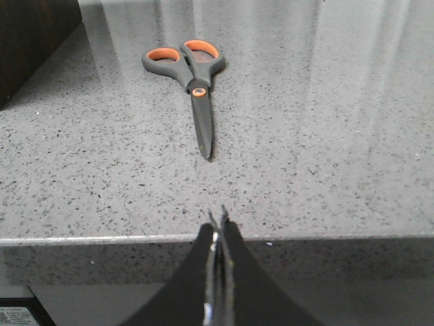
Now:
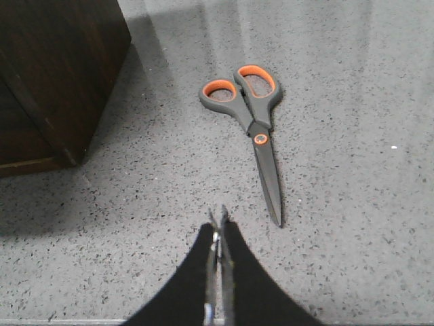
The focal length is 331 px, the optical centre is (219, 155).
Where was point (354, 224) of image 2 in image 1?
[282, 160]
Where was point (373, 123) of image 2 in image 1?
[307, 89]
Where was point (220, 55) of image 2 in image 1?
[169, 35]
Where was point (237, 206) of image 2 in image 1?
[167, 145]
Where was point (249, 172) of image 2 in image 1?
[185, 119]
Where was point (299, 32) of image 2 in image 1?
[247, 25]
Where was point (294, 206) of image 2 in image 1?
[225, 146]
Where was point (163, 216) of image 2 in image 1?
[84, 151]
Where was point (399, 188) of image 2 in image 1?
[325, 134]
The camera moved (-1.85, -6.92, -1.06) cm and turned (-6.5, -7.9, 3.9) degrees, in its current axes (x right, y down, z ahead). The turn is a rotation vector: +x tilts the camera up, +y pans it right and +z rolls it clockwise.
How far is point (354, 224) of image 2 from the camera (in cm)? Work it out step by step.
Match in image 1: (282, 160)
Lens distortion: small
With the camera's turn undone = (282, 160) rotated by (6.5, 7.9, -3.9) degrees = (330, 116)
Parallax in y = 116 - 224 = -108 px
Pixels from centre = 116 - 155 = -39 px
Depth = (focal length × move down - pixels from centre × move ahead) / parallax = (331 × (-6.92) - (-39) × (-1.06)) / (-108) = (-2290.52 - 41.34) / (-108) = -2331.86 / (-108) = 21.6 cm
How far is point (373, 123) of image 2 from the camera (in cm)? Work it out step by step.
Match in image 1: (307, 89)
Lens distortion: small
With the camera's turn undone = (307, 89) rotated by (6.5, 7.9, -3.9) degrees = (355, 37)
Parallax in y = 37 - 123 = -86 px
Pixels from centre = 37 - 155 = -118 px
Depth = (focal length × move down - pixels from centre × move ahead) / parallax = (331 × (-6.92) - (-118) × (-1.06)) / (-86) = (-2290.52 - 125.08) / (-86) = -2415.6 / (-86) = 28.1 cm
